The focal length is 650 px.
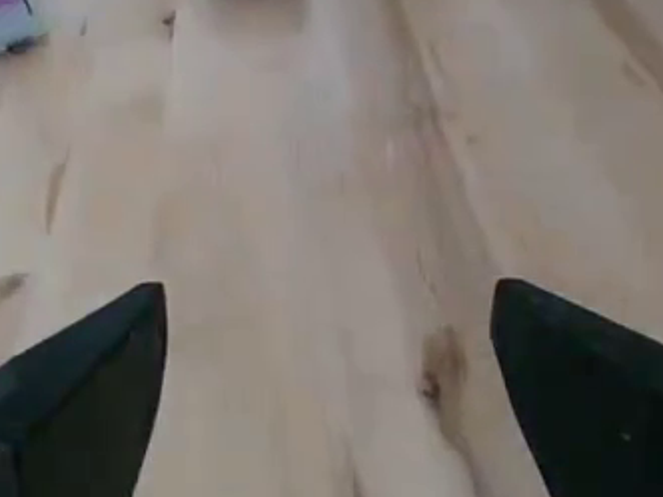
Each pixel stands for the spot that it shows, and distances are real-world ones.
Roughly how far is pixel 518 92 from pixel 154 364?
0.238 m

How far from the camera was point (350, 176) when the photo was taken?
0.264 meters

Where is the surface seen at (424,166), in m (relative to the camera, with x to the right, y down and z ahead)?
(0.037, -0.033, 0.265)

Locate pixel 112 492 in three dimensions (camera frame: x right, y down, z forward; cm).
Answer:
(-2.7, 3.0, 8.1)

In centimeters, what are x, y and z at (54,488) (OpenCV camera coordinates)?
(-2.7, 2.4, 6.4)

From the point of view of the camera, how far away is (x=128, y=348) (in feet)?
0.273

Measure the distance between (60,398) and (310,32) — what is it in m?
0.299

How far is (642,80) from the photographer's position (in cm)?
29.1

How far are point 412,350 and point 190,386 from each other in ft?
0.233

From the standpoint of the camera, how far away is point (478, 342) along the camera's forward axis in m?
0.213

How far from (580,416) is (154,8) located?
0.346 meters

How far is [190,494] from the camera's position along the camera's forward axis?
0.610 ft

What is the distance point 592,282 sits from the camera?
22.4 cm

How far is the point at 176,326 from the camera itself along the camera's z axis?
0.732 ft

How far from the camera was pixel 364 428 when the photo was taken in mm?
196

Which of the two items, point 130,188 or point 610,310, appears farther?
point 130,188

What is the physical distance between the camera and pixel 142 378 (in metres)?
0.090

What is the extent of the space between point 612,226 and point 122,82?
0.233 m

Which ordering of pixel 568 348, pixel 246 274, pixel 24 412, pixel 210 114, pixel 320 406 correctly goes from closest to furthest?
pixel 24 412, pixel 568 348, pixel 320 406, pixel 246 274, pixel 210 114

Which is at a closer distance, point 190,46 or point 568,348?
point 568,348

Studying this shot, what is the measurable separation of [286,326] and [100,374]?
0.483 ft

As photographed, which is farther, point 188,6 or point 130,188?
point 188,6

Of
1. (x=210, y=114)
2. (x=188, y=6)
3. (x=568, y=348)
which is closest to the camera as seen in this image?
(x=568, y=348)
